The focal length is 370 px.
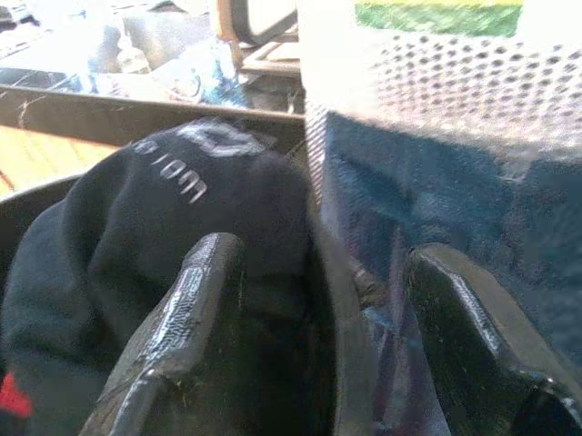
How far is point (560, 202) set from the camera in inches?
9.14

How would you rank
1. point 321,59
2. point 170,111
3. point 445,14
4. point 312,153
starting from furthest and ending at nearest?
point 170,111
point 312,153
point 321,59
point 445,14

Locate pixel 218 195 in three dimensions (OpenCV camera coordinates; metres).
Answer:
(-0.030, -0.008, 0.147)

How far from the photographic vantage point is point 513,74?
0.195 m

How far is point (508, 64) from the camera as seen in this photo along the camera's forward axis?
193mm

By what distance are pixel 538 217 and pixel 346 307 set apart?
18.2 cm

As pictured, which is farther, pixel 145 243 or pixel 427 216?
pixel 427 216

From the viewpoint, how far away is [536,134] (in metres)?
0.211

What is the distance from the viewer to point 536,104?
19.9 cm

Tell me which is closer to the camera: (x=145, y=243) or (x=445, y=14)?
(x=145, y=243)

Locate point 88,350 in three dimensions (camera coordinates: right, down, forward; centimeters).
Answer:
(-6.9, 4.5, 12.5)

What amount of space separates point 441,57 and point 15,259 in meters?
0.236

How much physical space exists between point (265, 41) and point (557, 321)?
1.273ft

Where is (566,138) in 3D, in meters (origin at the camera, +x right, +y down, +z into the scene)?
(0.149, -0.043, 0.203)

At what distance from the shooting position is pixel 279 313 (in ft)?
0.538

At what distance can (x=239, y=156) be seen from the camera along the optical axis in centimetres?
16.0

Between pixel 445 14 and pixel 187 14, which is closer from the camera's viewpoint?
pixel 445 14

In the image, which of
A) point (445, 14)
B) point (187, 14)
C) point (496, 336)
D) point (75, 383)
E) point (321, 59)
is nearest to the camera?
point (496, 336)

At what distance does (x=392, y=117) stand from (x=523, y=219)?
0.372 ft

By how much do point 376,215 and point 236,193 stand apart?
0.219 m

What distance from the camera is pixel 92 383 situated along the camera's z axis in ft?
0.394

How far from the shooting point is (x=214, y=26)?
17.03 inches

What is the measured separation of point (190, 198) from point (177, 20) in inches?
35.83
